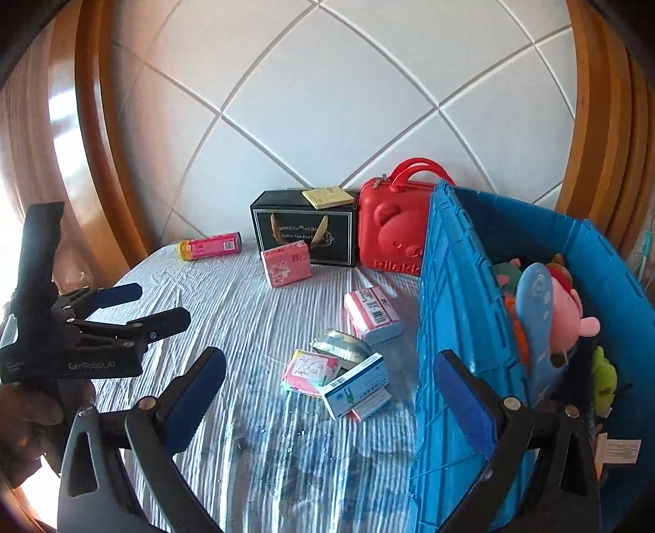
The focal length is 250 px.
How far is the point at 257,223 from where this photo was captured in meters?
0.666

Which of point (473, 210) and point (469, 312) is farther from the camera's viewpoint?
point (473, 210)

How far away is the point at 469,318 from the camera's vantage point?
0.193m

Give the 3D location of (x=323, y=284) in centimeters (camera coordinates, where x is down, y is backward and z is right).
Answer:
(1.7, -66.3, -1.1)

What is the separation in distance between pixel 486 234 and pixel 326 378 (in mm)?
422

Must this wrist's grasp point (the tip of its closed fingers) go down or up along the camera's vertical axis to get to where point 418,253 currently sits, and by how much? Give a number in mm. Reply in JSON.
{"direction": "up", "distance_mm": 96}

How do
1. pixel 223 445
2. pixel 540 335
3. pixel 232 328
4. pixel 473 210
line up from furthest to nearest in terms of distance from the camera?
1. pixel 232 328
2. pixel 473 210
3. pixel 223 445
4. pixel 540 335

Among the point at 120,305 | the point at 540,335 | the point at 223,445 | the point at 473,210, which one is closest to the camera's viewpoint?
the point at 540,335

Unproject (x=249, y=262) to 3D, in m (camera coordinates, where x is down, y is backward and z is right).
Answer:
(-0.049, -0.750, -0.238)

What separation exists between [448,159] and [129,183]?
1.094 meters

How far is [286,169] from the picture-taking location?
68.2 cm

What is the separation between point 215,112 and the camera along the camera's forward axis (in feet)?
1.886

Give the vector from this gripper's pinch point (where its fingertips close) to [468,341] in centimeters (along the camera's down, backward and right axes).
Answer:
(1.8, -5.6, 11.9)

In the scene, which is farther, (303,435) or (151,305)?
(151,305)

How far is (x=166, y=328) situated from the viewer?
147 mm

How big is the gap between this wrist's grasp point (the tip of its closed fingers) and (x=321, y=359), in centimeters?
33.0

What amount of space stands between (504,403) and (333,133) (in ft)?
2.246

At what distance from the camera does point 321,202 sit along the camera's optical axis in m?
0.593

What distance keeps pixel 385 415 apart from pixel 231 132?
2.655 ft

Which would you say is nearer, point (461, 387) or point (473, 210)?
point (461, 387)

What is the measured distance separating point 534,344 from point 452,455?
124mm

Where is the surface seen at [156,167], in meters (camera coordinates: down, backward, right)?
(-0.406, -0.705, -0.631)

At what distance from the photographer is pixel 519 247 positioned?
428mm

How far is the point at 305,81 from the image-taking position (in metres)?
0.504

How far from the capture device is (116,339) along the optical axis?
0.343ft

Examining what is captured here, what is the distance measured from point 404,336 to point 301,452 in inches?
12.57

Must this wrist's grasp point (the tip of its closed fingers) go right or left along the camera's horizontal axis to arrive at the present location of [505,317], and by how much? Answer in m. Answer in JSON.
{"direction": "right", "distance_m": 0.140}
